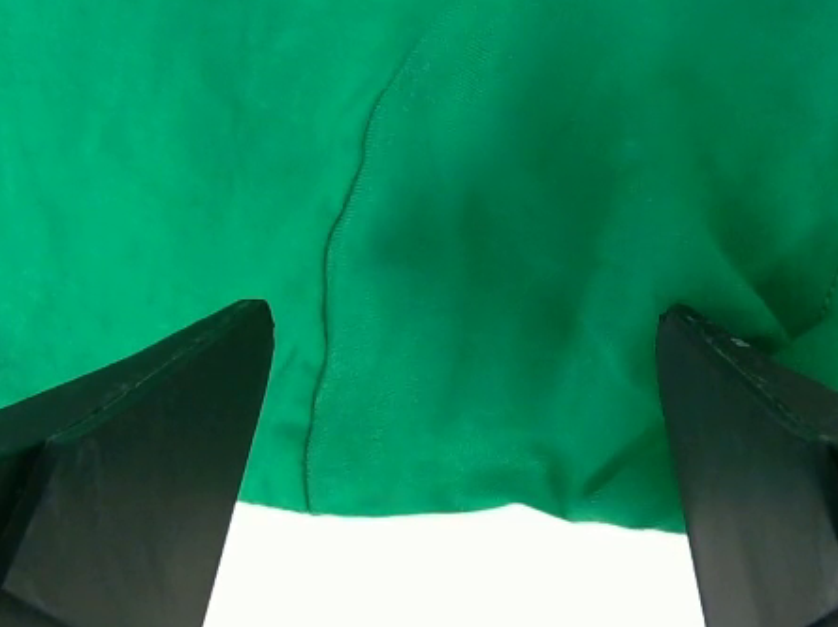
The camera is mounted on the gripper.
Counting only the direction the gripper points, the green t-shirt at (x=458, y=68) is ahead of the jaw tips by 0.042 metres.
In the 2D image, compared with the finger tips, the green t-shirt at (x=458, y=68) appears higher.
